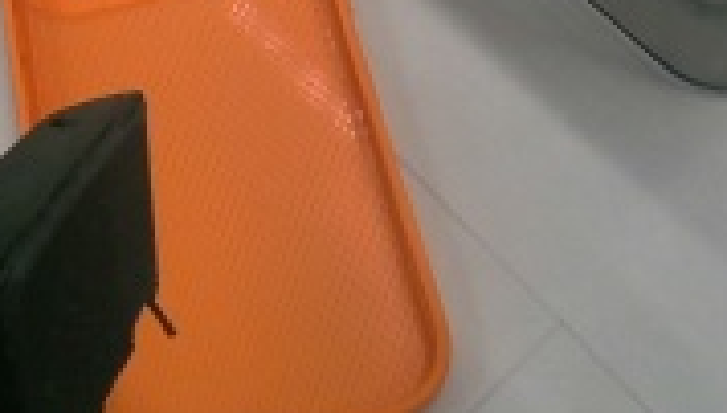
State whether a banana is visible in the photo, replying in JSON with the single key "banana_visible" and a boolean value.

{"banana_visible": false}

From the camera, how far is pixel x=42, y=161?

It's roughly 0.084 meters from the lens.

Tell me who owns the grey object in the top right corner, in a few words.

can't tell from the photo

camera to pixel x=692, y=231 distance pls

The depth is 0.191 meters.

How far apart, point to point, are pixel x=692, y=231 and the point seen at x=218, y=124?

Around 0.106 meters, point to point.

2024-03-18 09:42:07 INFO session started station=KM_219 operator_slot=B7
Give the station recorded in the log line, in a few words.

KM_219

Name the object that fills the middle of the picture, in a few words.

an orange tray

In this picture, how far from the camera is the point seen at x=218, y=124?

Estimated at 0.198 meters.

